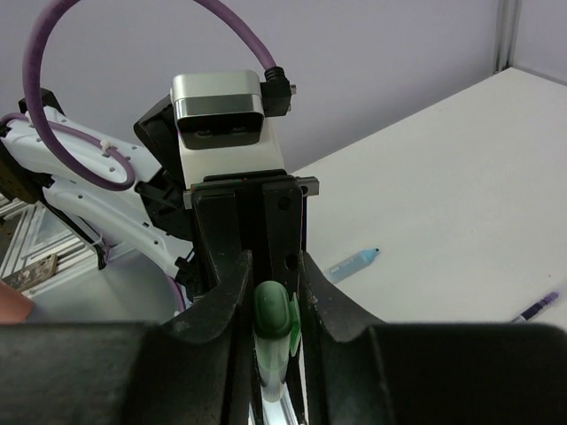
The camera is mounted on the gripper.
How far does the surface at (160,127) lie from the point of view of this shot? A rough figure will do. 24 centimeters
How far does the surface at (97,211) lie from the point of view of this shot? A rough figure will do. 43 centimeters
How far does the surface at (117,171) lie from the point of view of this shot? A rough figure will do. 34 centimeters
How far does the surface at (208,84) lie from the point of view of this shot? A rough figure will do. 16 centimeters
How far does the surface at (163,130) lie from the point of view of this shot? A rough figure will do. 24 centimeters
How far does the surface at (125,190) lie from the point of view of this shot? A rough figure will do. 34 centimeters
